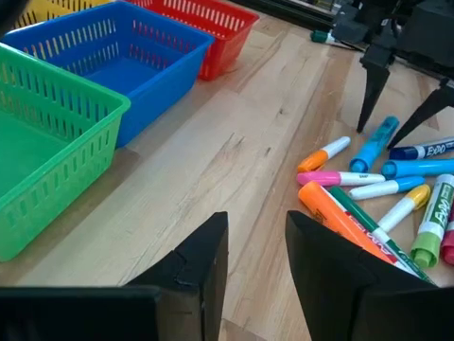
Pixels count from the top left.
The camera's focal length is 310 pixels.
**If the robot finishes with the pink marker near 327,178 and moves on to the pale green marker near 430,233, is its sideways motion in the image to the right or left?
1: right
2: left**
1

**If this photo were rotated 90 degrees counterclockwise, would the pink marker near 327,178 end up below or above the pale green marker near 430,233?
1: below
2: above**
1

